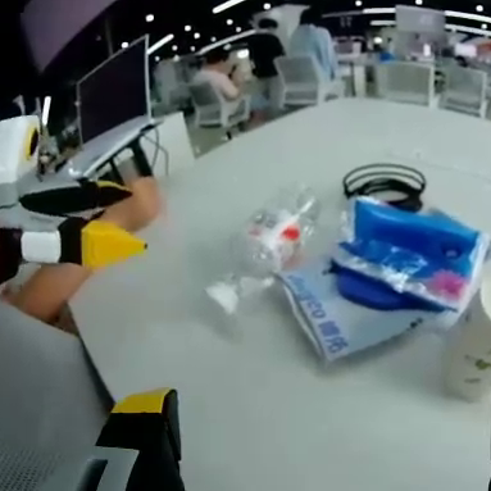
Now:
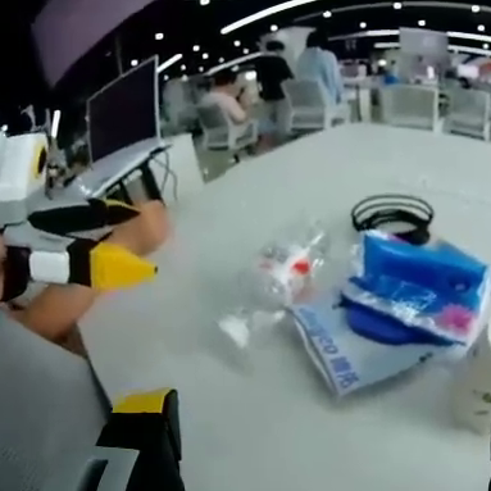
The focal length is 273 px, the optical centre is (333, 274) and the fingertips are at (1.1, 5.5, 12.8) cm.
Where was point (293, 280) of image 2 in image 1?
[283, 246]
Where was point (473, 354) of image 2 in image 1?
[465, 319]
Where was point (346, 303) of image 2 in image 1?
[336, 269]
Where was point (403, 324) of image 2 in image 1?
[393, 290]
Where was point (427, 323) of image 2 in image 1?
[418, 289]
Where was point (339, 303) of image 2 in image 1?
[329, 269]
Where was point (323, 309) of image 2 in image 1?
[312, 275]
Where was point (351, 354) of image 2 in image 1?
[340, 319]
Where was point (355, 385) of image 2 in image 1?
[345, 350]
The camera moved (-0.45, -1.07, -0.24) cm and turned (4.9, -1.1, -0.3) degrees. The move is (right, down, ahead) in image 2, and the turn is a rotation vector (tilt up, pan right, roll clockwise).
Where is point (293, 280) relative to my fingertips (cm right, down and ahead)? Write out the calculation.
In image 1: (283, 246)
Lens distortion: small
With the camera's turn undone = (283, 246) rotated by (-4.9, 1.1, 0.3) degrees = (289, 269)
Shift in y = 269 - 280 = -11 px
Pixels from centre = 269 - 274 = -5 px
Depth = (focal length * move down - pixels from centre * move ahead) / shift = (273 * (-1.07) - (-5) * (-0.24)) / (-11) = (-292.11 - 1.2) / (-11) = -293.31 / (-11) = 26.7 cm
Right of the camera = (x - centre x) * depth / focal length = (293 - 333) * 26.7 / 273 = -3.9 cm
Down from the camera = (y - centre y) * depth / focal length = (280 - 274) * 26.7 / 273 = 0.6 cm
From the fingertips = (right, down, depth) - fingertips = (-3.9, 0.6, 26.7) - (1.1, 5.5, 12.8) = (-5.0, -4.9, 13.9) cm
Between the fingers? no
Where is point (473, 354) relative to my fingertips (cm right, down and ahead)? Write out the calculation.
In image 1: (465, 319)
Lens distortion: too large to triangulate
Depth ~ 15.9 cm
Right of the camera ~ 9.3 cm
Down from the camera ~ 5.3 cm
From the fingertips = (right, down, depth) - fingertips = (9.3, 5.3, 15.9) - (1.1, 5.5, 12.8) = (8.2, -0.2, 3.1) cm
Between the fingers? no
